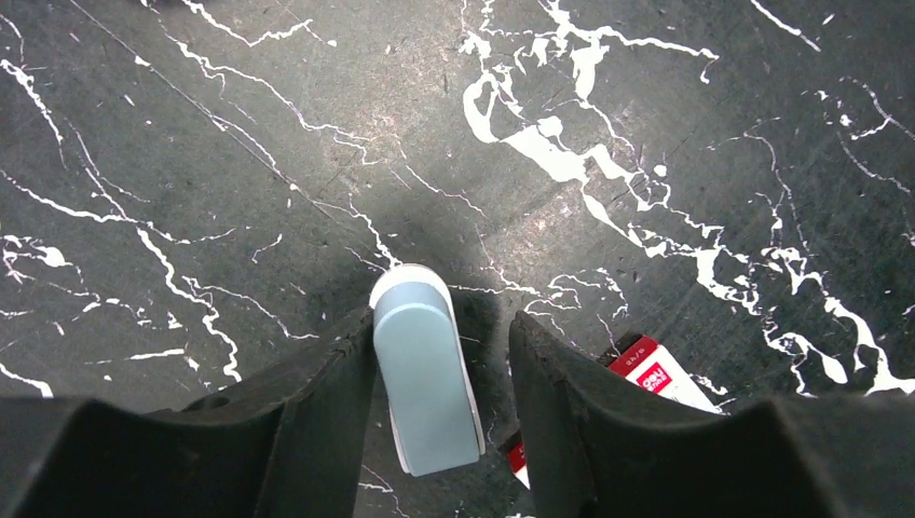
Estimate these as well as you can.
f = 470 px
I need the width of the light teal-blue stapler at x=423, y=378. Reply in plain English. Around 0.022 metres, I'd say.
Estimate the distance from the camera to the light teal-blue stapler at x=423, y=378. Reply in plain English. Depth: 0.125 metres.
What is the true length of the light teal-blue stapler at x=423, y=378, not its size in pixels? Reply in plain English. 0.065 metres, roughly.
